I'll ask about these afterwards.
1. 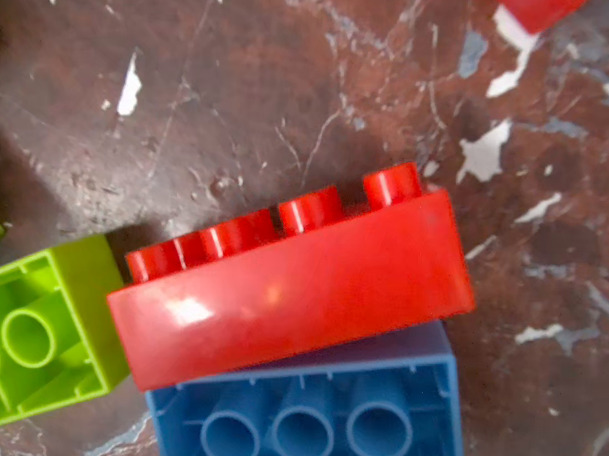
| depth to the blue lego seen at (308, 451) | 93 millimetres |
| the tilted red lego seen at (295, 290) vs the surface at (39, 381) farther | the surface at (39, 381) |
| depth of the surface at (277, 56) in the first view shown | 100 millimetres |
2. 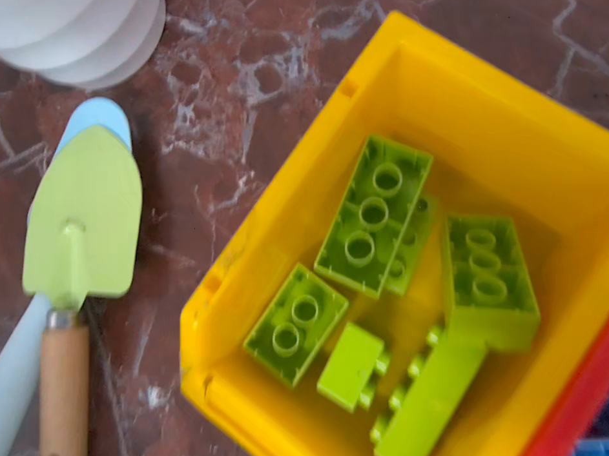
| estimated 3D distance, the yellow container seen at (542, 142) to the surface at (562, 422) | 93 millimetres |
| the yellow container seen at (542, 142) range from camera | 165 millimetres |
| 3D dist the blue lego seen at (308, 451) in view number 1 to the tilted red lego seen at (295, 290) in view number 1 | 39 millimetres |
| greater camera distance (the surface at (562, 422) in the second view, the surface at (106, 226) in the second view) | the surface at (106, 226) in the second view |
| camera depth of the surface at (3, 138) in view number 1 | 114 millimetres |
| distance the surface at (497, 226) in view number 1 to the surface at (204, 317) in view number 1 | 67 millimetres |
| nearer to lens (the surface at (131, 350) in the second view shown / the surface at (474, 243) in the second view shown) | the surface at (474, 243) in the second view shown |
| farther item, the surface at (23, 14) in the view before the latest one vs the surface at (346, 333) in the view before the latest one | the surface at (23, 14) in the view before the latest one |
